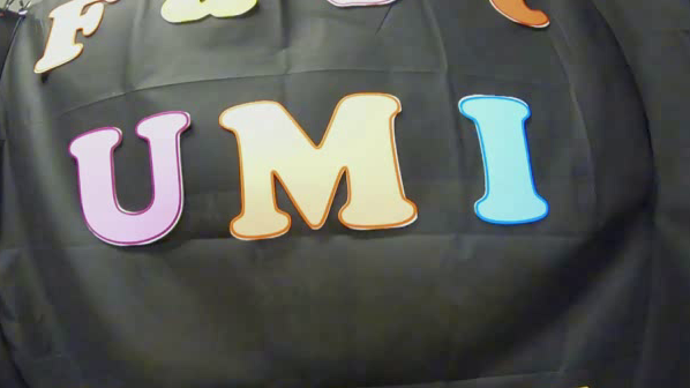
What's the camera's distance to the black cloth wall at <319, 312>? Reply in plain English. Depth: 26.8 in.
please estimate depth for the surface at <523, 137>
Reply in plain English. Approximately 29.1 in.
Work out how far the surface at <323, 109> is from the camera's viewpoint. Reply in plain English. 29.1 in from the camera.
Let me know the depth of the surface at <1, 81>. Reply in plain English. 28.3 in from the camera.
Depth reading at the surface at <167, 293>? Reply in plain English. Its depth is about 26.6 in.
